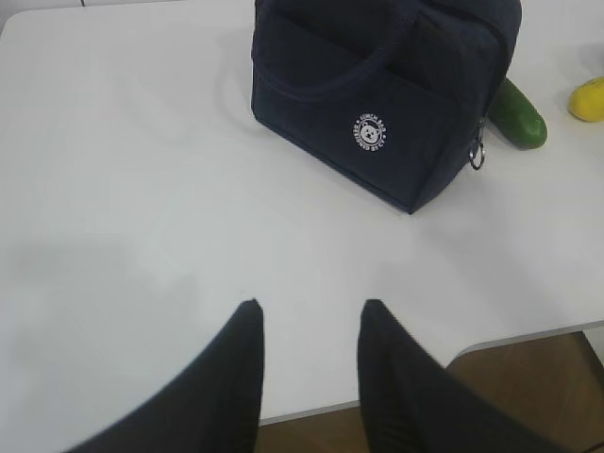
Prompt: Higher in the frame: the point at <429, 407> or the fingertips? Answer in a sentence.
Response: In the frame, the fingertips appear higher than the point at <429, 407>.

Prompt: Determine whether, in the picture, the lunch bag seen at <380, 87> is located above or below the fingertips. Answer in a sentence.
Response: The lunch bag seen at <380, 87> appears above the fingertips in the picture.

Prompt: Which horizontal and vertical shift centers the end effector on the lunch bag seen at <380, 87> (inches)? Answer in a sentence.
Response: Shift 2.3 in to the right and 1.4 in up.

